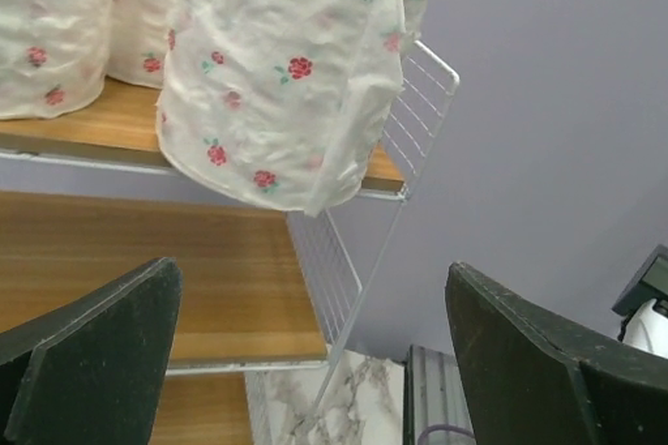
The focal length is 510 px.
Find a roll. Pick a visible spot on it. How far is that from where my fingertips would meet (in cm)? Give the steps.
Where the fingertips would meet: at (305, 275), depth ~ 14.9 cm
Roll: at (295, 9), depth ~ 19.0 cm
Ahead = object depth - fingertip depth = 19.0 - 14.9 = 4.1 cm
Right of the fingertips ~ -0.5 cm
Down from the fingertips ~ -9.4 cm
Total distance = sqrt(ahead**2 + right**2 + down**2) = sqrt(4.1**2 + (-0.5)**2 + (-9.4)**2) = 10.3 cm
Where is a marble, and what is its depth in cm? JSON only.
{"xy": [356, 423], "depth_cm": 64.7}
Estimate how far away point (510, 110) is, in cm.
56.5
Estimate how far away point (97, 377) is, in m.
0.097
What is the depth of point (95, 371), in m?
0.097
